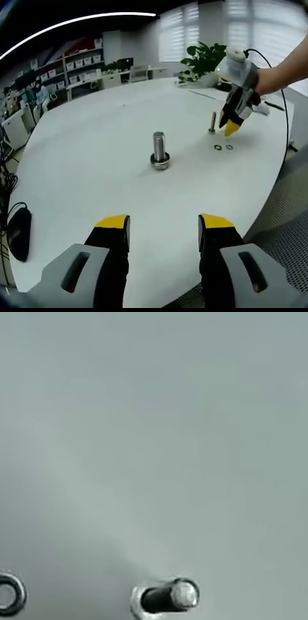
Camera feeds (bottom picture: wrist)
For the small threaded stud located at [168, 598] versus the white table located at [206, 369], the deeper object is the white table.
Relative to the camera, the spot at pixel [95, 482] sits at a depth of 16.0 cm.
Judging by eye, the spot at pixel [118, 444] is 17.1 cm from the camera.
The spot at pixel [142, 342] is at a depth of 20.7 cm.
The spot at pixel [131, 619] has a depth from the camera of 13.4 cm.
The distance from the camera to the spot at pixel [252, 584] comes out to 14.9 cm.
